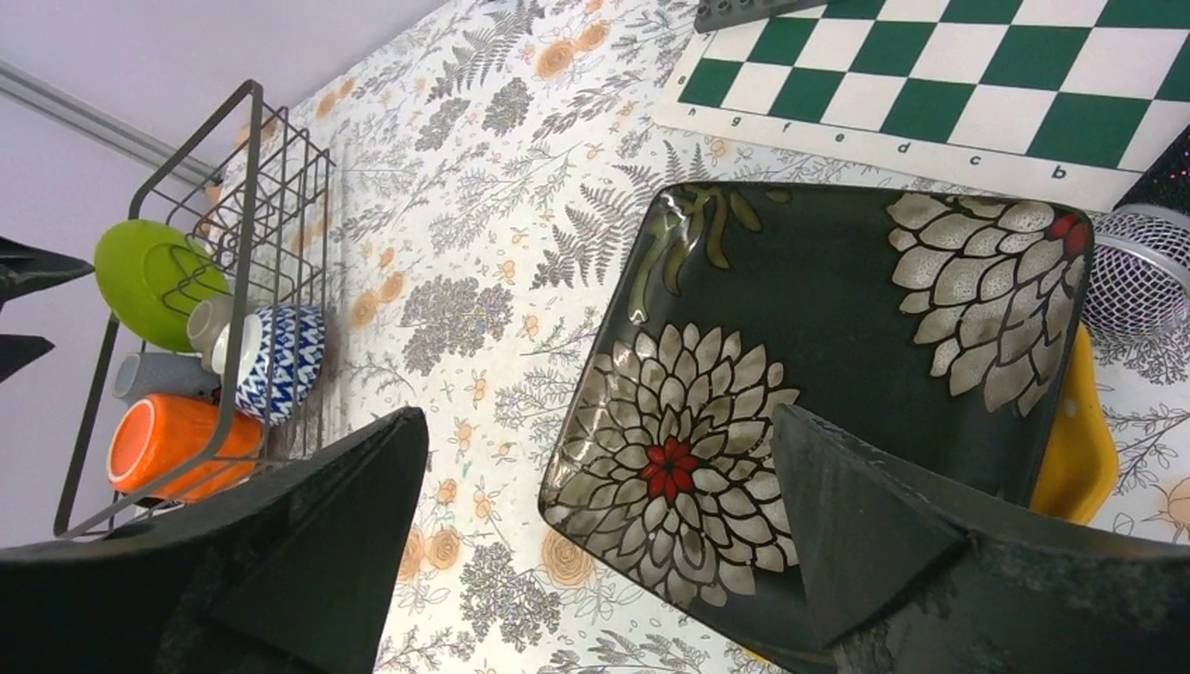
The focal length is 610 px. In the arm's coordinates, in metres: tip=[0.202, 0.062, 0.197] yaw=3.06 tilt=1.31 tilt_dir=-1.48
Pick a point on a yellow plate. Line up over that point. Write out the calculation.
Yellow plate: at (1078, 451)
Going straight down, the gripper lands at: (813, 503)
Gap right in the picture ≈ 0.105 m
Gap up in the picture ≈ 0.003 m
Picture right, in the arm's axes = (cos(yaw), sin(yaw)) = (cos(3.06), sin(3.06)) = (-0.997, 0.082)
Picture up, in the arm's axes = (-sin(yaw), cos(yaw)) = (-0.082, -0.997)
Move = gap right · picture right + gap up · picture up = 0.105 · (-0.997, 0.082) + 0.003 · (-0.082, -0.997) = (-0.105, 0.006) m
Target = tip + move = (0.202, 0.062) + (-0.105, 0.006) = (0.097, 0.068) m
Length of the move = √((-0.105)² + 0.006²) = 0.105 m
Lined up before moving (within 0.02 m)? 0.105 ≥ 0.02, so no
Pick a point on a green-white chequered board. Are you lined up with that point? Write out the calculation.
Green-white chequered board: at (981, 83)
Going straight down, the gripper lands at: (813, 503)
Gap right in the picture ≈ 0.117 m
Gap up in the picture ≈ 0.209 m
Picture right, in the arm's axes = (cos(yaw), sin(yaw)) = (cos(3.06), sin(3.06)) = (-0.997, 0.082)
Picture up, in the arm's axes = (-sin(yaw), cos(yaw)) = (-0.082, -0.997)
Move = gap right · picture right + gap up · picture up = 0.117 · (-0.997, 0.082) + 0.209 · (-0.082, -0.997) = (-0.134, -0.199) m
Target = tip + move = (0.202, 0.062) + (-0.134, -0.199) = (0.068, -0.137) m
Length of the move = √((-0.134)² + (-0.199)²) = 0.240 m
Lined up (within 0.02 m)? 0.240 ≥ 0.02, so no
